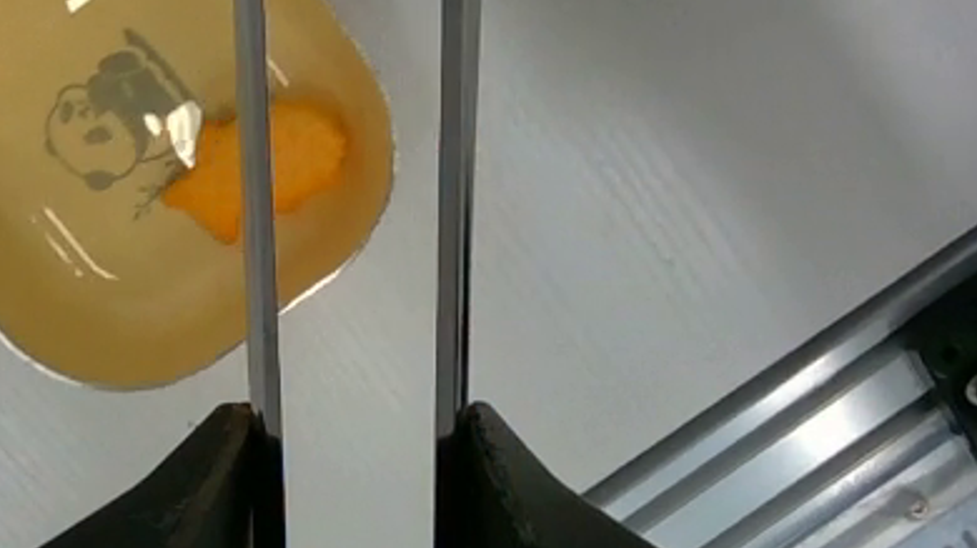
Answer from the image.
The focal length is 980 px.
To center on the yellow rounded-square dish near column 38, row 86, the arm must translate left.
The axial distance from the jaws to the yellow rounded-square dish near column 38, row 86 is 176 millimetres.
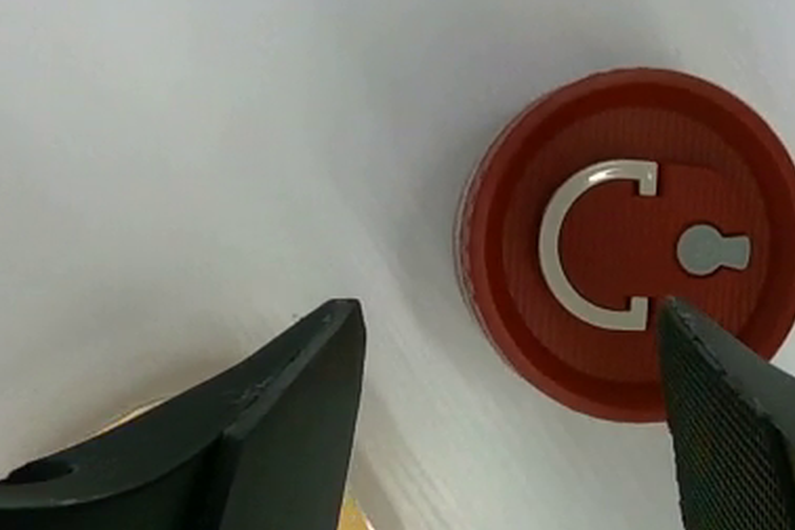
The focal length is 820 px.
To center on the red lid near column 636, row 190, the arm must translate right.
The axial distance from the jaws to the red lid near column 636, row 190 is 96 millimetres.
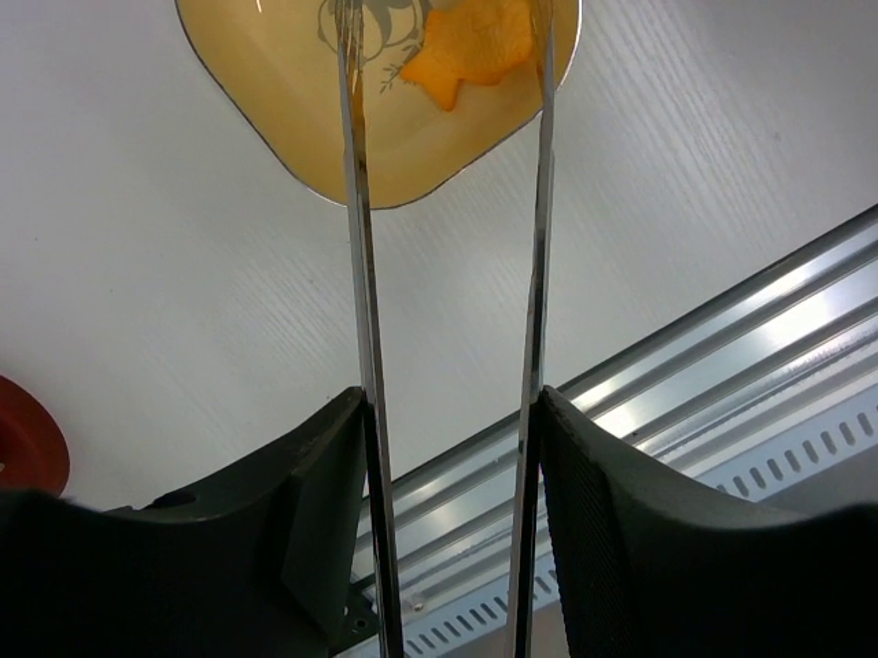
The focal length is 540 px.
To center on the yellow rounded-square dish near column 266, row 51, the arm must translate left.
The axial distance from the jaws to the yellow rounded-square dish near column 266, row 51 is 169 millimetres.
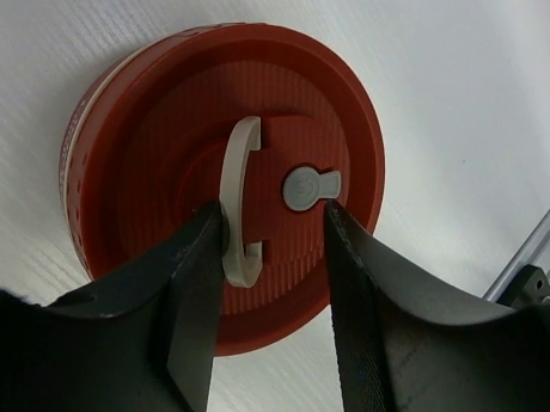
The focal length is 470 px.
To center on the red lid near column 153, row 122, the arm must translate left.
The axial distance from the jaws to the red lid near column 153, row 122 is 10 millimetres.
